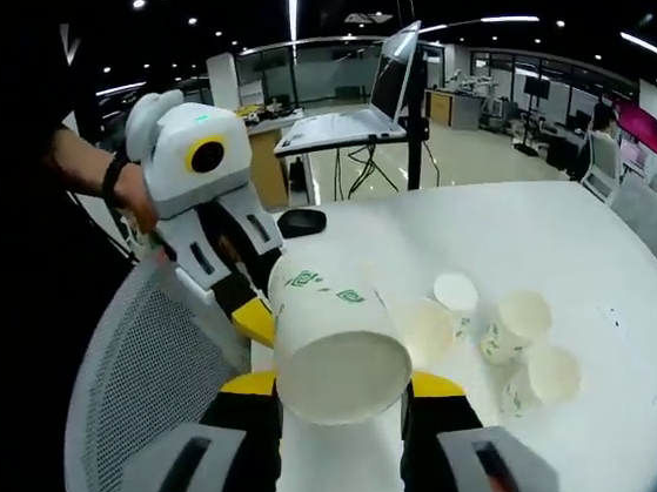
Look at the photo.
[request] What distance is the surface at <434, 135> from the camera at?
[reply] 3.34 m
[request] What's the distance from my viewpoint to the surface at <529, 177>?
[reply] 2.16 m
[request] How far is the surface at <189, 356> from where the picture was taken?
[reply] 0.24 m
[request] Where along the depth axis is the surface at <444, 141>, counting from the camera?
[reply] 3.09 m
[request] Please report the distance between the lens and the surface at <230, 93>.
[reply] 4.41 m
